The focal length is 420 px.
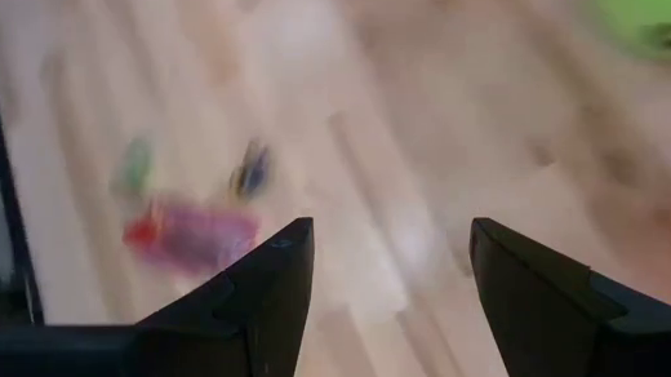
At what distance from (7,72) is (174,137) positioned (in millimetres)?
254

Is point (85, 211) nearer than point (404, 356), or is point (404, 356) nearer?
point (404, 356)

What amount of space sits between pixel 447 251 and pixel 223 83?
23.9 centimetres

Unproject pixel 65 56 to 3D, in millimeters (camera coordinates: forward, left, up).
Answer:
(453, 284, 140)

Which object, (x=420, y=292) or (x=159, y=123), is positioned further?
(x=159, y=123)

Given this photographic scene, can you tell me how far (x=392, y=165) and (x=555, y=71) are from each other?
0.435 feet

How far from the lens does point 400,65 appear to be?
321mm

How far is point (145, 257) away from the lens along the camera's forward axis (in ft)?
1.243

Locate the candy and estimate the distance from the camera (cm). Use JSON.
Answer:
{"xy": [198, 230], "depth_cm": 36.2}

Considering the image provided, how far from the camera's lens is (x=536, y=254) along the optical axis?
82 millimetres

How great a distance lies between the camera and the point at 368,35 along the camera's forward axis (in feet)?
1.096

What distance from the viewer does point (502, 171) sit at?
0.938 feet

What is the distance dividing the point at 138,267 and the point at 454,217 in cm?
27.5

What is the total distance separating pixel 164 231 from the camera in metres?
0.373

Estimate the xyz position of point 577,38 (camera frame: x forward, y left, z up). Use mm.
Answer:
(279, -170, 105)

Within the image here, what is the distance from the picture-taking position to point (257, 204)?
1.144ft

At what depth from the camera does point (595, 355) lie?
60 millimetres
